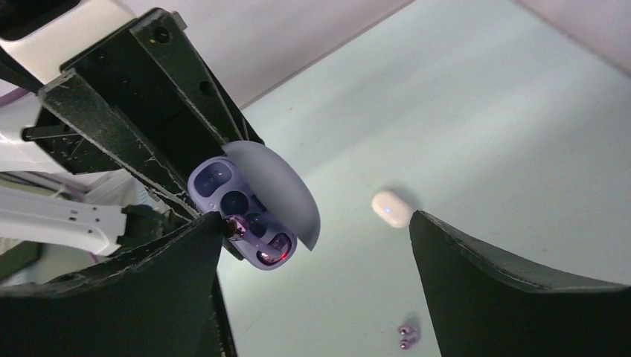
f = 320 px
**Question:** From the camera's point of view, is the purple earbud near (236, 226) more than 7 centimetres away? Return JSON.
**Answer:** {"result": true}

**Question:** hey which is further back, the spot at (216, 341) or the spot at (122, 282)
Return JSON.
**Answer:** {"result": "spot at (216, 341)"}

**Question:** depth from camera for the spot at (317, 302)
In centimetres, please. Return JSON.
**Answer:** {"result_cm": 48.0}

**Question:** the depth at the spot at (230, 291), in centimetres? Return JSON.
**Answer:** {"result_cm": 54.0}

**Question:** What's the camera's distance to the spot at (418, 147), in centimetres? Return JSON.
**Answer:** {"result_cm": 52.7}

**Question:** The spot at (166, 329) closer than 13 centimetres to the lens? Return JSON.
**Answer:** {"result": true}

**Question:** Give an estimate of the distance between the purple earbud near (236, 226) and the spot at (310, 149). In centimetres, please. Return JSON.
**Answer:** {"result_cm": 46.2}

